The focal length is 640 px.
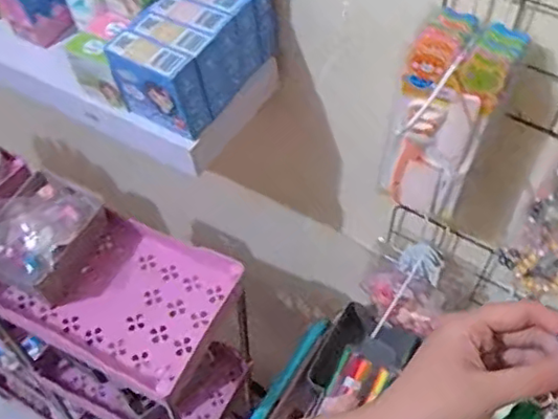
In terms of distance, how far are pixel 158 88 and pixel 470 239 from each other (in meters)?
0.373

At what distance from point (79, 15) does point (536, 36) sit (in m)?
0.430

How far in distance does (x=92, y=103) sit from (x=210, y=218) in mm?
456

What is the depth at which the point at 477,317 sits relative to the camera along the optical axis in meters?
0.382

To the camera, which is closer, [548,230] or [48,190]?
[548,230]

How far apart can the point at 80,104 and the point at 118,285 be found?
249 millimetres

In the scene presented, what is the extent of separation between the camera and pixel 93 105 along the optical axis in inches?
25.15

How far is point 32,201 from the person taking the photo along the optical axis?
78.7 centimetres

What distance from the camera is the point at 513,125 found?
573mm

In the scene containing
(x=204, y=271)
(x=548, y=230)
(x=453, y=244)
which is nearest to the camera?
(x=548, y=230)

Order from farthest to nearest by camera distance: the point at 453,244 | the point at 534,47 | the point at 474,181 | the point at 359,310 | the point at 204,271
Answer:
the point at 359,310
the point at 204,271
the point at 453,244
the point at 474,181
the point at 534,47

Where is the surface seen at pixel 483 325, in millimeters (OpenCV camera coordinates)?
(121, 68, 380)

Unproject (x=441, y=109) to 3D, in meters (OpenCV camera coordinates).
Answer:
(0.134, -0.083, 0.524)

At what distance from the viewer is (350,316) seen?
0.912 meters

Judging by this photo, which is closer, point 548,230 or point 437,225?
point 548,230

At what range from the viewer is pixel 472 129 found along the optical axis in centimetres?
52.8

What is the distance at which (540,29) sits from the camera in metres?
0.491

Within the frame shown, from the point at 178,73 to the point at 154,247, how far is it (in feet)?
1.057

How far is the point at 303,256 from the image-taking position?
1022mm

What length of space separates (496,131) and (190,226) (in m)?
0.620

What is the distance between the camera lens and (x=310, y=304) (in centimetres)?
102.1

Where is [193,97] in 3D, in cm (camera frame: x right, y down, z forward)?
(-7.8, -10.1, 57.6)

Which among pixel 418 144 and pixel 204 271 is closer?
pixel 418 144
